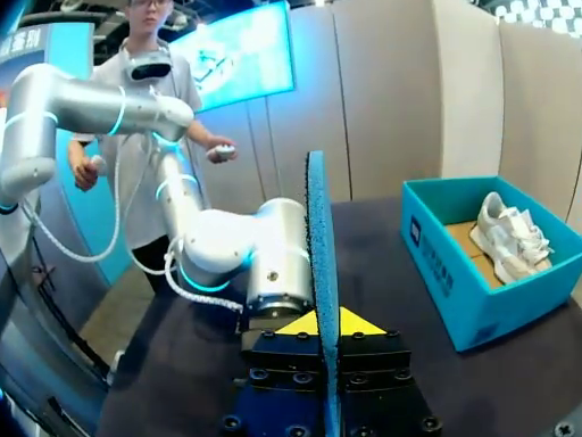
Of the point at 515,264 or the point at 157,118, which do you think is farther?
the point at 157,118

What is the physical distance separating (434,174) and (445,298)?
4.398ft

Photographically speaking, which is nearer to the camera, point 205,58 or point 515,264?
point 515,264

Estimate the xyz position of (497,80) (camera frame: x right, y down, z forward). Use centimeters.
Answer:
(147.7, -107.5, 105.8)

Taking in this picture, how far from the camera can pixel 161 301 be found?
51.3 centimetres

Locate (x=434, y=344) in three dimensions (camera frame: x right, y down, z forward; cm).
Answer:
(22.0, 20.3, 29.2)

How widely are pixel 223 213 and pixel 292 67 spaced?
51.36 inches

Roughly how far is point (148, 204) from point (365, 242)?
2.048 feet

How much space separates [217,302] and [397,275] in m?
0.350

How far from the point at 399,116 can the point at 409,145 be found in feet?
0.675

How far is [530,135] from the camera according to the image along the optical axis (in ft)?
3.526

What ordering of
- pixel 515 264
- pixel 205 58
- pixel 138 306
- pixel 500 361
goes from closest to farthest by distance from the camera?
1. pixel 500 361
2. pixel 515 264
3. pixel 205 58
4. pixel 138 306

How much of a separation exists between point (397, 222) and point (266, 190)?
1.441 m

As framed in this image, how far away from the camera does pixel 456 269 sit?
0.280 metres

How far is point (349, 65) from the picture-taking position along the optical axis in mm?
1375

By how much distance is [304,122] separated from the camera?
168.5cm

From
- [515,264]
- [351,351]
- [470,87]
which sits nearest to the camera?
[351,351]

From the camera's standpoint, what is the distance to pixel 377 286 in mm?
439

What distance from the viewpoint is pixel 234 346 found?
0.378 metres

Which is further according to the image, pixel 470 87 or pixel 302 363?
pixel 470 87

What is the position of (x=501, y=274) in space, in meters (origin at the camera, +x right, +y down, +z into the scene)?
(0.412, 0.115, 0.329)

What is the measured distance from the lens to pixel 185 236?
1.077 feet

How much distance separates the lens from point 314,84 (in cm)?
153.5
